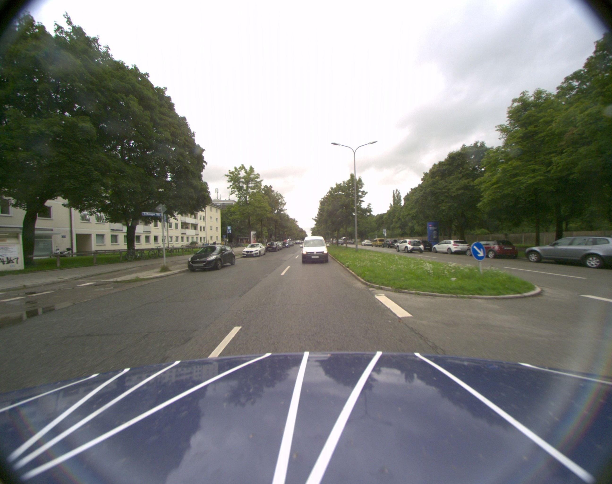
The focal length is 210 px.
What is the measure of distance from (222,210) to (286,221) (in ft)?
126

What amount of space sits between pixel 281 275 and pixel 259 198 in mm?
20196

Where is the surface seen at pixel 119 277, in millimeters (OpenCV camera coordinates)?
(-9586, 1672, 10978)

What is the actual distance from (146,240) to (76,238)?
37.4 ft

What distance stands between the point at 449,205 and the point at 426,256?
305 inches

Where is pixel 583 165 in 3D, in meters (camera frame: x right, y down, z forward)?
(14.98, -4.26, 11.66)

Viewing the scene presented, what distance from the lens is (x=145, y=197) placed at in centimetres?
1458

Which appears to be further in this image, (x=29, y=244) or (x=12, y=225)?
(x=12, y=225)

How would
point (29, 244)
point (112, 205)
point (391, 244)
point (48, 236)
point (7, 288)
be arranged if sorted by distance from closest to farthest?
point (7, 288)
point (29, 244)
point (112, 205)
point (48, 236)
point (391, 244)

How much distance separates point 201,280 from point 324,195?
2597cm

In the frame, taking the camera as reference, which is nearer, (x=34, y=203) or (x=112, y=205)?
(x=34, y=203)

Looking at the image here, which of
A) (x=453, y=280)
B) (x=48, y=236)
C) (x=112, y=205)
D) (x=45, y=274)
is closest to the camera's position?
(x=453, y=280)

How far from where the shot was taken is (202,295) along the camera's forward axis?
6.99 m

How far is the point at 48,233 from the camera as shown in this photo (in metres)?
22.8

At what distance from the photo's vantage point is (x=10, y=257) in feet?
35.0

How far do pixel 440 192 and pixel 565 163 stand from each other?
12.1m

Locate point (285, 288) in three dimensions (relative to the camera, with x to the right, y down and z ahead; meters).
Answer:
(-0.78, 1.54, 7.56)

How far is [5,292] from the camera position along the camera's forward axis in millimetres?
7791

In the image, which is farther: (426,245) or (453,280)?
(426,245)

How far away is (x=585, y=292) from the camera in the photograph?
6.10m

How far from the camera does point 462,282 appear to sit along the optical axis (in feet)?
21.4

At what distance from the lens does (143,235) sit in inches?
1466

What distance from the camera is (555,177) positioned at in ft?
46.3
